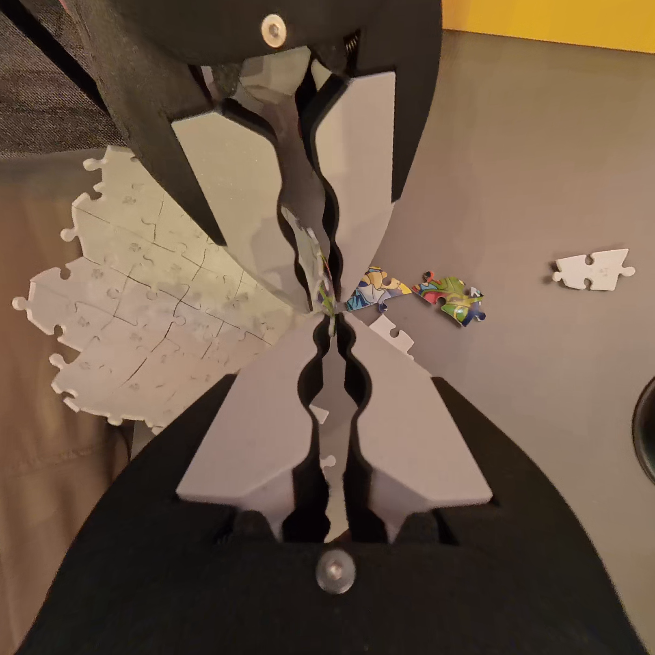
Operator: Camera-to-surface at column 509, row 442 range? Report lengths in centimetres.
Robot: 7.3 cm, roughly.
Operator: The surface at column 458, row 347 — depth? Report lengths in centimetres.
Robot: It's about 20.0 cm away.
Operator: How far from the camera would you say the surface at column 647, row 441 is? Report lengths in centimetres.
Robot: Maybe 18.1 cm.
Operator: What's the as-the-crow-flies distance from the surface at column 509, row 442 to the surface at column 74, row 321? Report lengths in centimetres.
Robot: Straight line: 19.0 cm.
Operator: camera to the surface at column 615, row 443 distance pls
Report lengths in centimetres.
Robot: 18.7 cm.
Operator: What is the depth value of the surface at column 62, row 33? Report lengths in centimetres.
Robot: Maybe 104.7 cm.
